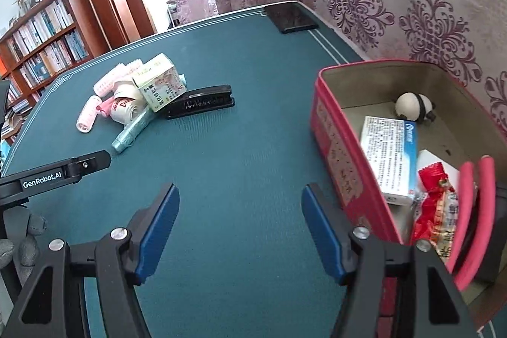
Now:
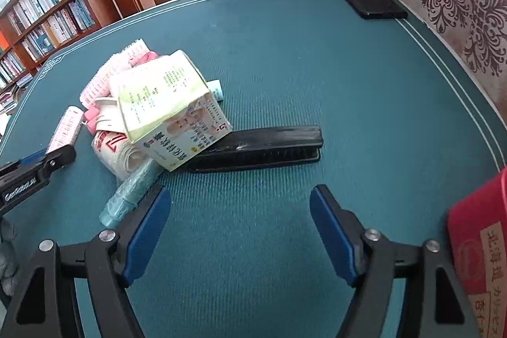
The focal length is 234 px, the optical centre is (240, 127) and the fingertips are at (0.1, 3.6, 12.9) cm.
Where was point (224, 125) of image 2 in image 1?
[181, 86]
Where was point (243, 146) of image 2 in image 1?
[191, 96]
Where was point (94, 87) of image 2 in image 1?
[105, 86]
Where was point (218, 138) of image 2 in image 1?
[179, 94]
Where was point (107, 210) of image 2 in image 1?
[117, 139]
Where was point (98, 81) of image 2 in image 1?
[106, 84]
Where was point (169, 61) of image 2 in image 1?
[156, 58]
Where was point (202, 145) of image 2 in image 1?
[171, 97]
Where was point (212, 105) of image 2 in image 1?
[174, 73]
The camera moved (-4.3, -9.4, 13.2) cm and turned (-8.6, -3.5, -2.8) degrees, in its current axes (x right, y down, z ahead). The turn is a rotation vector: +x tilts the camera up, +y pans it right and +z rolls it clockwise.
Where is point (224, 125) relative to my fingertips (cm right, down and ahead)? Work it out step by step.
Same point in image 1: (181, 86)
Lens distortion: small
Corrected for the turn = (181, 86) rotated by (8.6, 3.5, 2.8) degrees = (197, 47)
Shift in y = 47 − 125 = -78 px
Pixels from centre = 47 − 127 = -80 px
Depth = (focal length × move down − pixels from centre × move ahead) / shift = (234 × (-9.4) − (-80) × 13.2) / (-78) = (-2199.6 − (-1056)) / (-78) = -1143.6 / (-78) = 14.7 cm
Right of the camera = (x − centre x) × depth / focal length = (224 − 240) × 14.7 / 234 = -1.0 cm
Down from the camera = (y − centre y) × depth / focal length = (125 − 127) × 14.7 / 234 = -0.1 cm
From the fingertips = (right, down, depth) − fingertips = (-1.0, -0.1, 14.7) − (0.1, 3.6, 12.9) = (-1.1, -3.7, 1.8) cm
Between the fingers? no
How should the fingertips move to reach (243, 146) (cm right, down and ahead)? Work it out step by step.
Same point in image 1: (191, 96)
Lens distortion: small
Corrected for the turn = (191, 96) rotated by (8.6, 3.5, 2.8) degrees = (207, 58)
Shift in y = 58 − 146 = -88 px
Pixels from centre = 58 − 127 = -69 px
Depth = (focal length × move down − pixels from centre × move ahead) / shift = (234 × (-9.4) − (-69) × 13.2) / (-88) = (-2199.6 − (-910.8)) / (-88) = -1288.8 / (-88) = 14.6 cm
Right of the camera = (x − centre x) × depth / focal length = (243 − 240) × 14.6 / 234 = 0.2 cm
Down from the camera = (y − centre y) × depth / focal length = (146 − 127) × 14.6 / 234 = 1.2 cm
From the fingertips = (right, down, depth) − fingertips = (0.2, 1.2, 14.6) − (0.1, 3.6, 12.9) = (0.1, -2.4, 1.7) cm
Between the fingers? no
